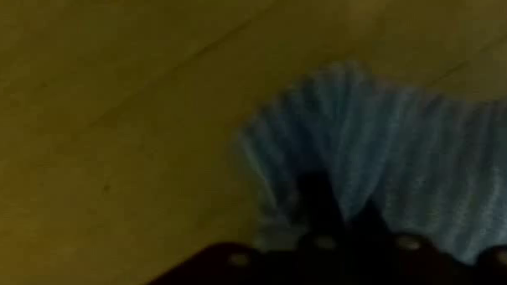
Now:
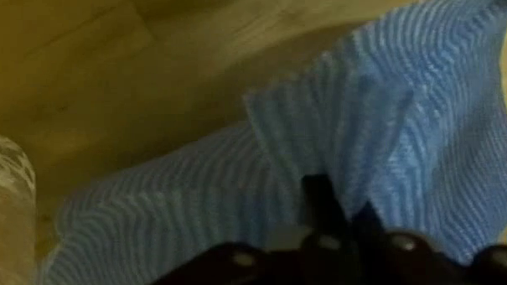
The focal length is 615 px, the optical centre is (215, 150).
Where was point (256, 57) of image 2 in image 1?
hidden
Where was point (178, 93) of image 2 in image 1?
out of view
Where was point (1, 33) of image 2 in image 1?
out of view
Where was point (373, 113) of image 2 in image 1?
moved
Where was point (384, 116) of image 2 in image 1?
moved
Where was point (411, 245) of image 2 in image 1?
on the gripper
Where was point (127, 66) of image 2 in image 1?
out of view
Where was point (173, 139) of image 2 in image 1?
out of view
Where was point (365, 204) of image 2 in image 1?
on the gripper
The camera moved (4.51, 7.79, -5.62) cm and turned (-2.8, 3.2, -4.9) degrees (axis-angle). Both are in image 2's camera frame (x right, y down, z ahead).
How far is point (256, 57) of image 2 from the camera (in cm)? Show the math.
In image 1: hidden, so can't triangulate
Estimated depth ≈ 27.4 cm
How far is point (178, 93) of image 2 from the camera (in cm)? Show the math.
In image 1: out of view, so can't triangulate
Estimated depth ≈ 27.6 cm
